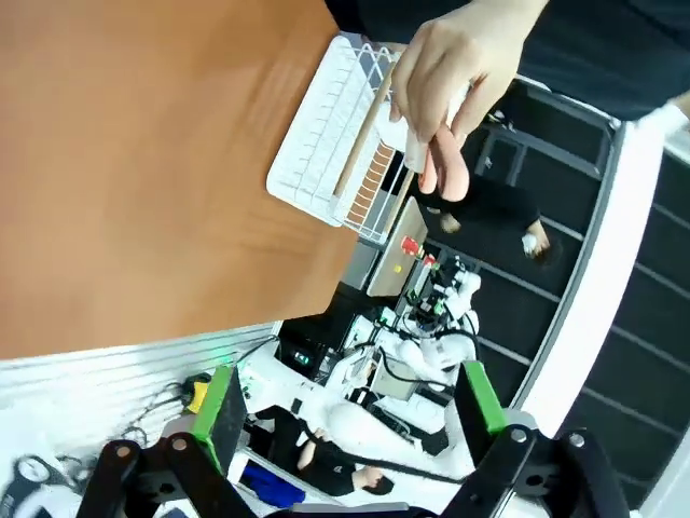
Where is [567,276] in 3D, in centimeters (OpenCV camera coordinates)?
(270.1, 14.3, 420.8)

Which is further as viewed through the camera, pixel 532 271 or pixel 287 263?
pixel 532 271

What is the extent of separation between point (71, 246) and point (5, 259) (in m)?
0.080

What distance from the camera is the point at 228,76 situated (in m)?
0.442

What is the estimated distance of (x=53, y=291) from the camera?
1.089 feet

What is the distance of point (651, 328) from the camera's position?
154.84 inches

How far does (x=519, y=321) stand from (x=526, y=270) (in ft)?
2.061

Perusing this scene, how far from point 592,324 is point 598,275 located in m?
0.582

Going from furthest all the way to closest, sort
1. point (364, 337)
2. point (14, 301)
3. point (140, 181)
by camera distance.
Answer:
point (364, 337) → point (140, 181) → point (14, 301)

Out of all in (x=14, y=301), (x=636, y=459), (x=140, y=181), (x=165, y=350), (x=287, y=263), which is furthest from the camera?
(x=636, y=459)

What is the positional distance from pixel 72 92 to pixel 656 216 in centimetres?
557.8

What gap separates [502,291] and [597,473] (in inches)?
189.87

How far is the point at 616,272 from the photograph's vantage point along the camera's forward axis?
3.857 meters

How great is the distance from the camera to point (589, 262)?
3.974m

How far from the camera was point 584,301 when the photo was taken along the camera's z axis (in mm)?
3997

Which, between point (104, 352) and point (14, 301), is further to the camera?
point (104, 352)

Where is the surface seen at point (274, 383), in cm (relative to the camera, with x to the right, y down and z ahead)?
(-19.4, 32.9, 104.1)

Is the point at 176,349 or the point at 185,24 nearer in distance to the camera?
the point at 185,24

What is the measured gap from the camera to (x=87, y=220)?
1.136 ft

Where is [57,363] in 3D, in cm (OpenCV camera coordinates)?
(-38.0, 13.0, 40.8)

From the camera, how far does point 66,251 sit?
0.333 m

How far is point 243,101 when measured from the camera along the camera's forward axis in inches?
19.38

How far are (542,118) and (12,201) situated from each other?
5.265 meters
